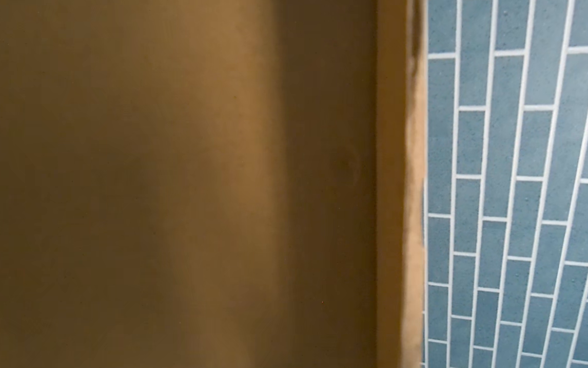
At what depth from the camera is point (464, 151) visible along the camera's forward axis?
447 millimetres

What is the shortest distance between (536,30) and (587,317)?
0.420 metres

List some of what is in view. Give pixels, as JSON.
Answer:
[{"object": "cardboard", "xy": [117, 172]}]

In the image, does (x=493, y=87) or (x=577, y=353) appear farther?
(x=577, y=353)

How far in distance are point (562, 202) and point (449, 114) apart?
0.641 ft

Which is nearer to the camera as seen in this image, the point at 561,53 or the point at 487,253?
the point at 561,53

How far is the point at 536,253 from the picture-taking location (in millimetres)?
452

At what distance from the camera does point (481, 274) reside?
50.7 centimetres

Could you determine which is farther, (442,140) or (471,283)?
(471,283)

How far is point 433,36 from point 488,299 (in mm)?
398

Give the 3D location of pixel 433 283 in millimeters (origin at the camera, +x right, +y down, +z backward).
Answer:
(240, 161, -554)

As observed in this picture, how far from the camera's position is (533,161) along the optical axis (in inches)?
16.08

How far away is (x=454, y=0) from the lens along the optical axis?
0.389 meters

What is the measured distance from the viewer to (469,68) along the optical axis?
0.406 metres

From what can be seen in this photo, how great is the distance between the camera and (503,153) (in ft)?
1.391

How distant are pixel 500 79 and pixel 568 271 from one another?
295 millimetres

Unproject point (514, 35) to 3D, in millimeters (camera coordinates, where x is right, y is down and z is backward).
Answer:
(262, -167, -370)

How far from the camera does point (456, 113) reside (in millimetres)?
433
